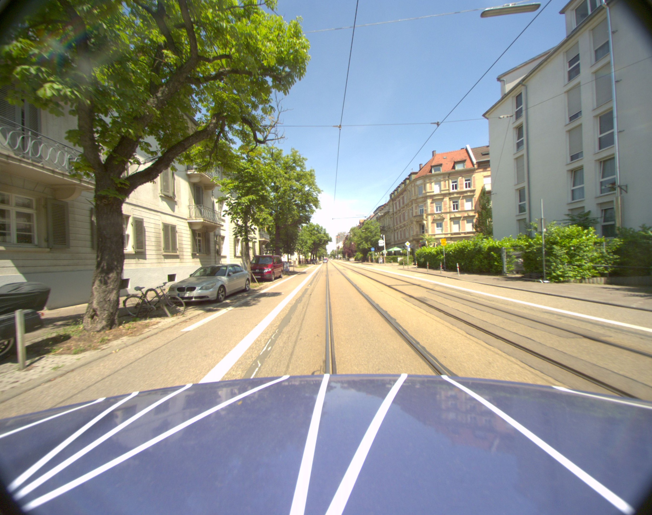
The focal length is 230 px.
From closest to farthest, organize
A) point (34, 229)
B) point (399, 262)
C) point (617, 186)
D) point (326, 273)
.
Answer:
point (34, 229) → point (617, 186) → point (326, 273) → point (399, 262)

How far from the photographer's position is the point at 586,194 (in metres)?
14.6

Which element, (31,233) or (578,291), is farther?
(578,291)

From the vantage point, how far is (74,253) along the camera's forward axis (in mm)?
8417

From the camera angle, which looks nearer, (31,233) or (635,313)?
(635,313)

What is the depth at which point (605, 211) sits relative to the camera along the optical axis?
13812 millimetres

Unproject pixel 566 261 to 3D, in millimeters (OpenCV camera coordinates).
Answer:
(11281, 47, 10810)

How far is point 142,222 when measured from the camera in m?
11.6

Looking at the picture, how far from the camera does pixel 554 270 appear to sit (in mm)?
10869

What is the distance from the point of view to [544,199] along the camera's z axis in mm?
17402

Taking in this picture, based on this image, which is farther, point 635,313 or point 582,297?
point 582,297

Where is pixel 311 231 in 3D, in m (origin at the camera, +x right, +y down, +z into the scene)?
(-4.64, -8.45, 67.57)

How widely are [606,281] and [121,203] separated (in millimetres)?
18761

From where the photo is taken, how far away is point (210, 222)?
53.4 ft

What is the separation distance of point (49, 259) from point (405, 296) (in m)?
12.7

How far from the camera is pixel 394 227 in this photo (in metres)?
57.1

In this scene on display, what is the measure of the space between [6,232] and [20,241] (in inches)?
22.0

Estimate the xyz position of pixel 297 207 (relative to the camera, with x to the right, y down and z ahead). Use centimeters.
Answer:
(-338, -591, 2587)

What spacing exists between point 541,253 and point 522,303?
5849mm

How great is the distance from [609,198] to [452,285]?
427 inches

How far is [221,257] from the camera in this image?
20132mm

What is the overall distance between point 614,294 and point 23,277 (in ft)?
65.6

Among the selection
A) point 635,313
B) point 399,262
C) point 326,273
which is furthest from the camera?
point 399,262
